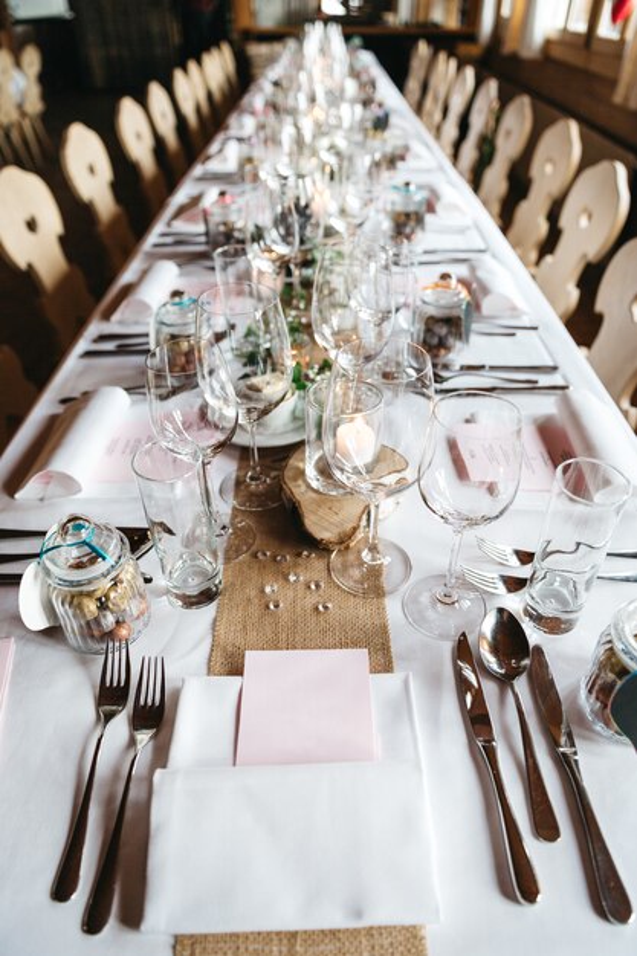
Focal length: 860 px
Prompt: Would you say the wine glass near (387, 448) or the silver spoon is farther from the camera?
Response: The farther one is the wine glass.

Prompt: For the log: distance between the wine glass near (387, 448) and the silver knife near (572, 767)? Answer in centimetres.
Response: Roughly 28.8 cm in a straight line.

Prompt: check: width of the wine glass near (387, 448) < 5 cm? (Y/N)
Response: N

Prompt: Could you work out the distance between the silver spoon near (512, 666) and the silver fork near (141, 739)? Answer in centimetres.
Response: Best guess: 26.8 cm.

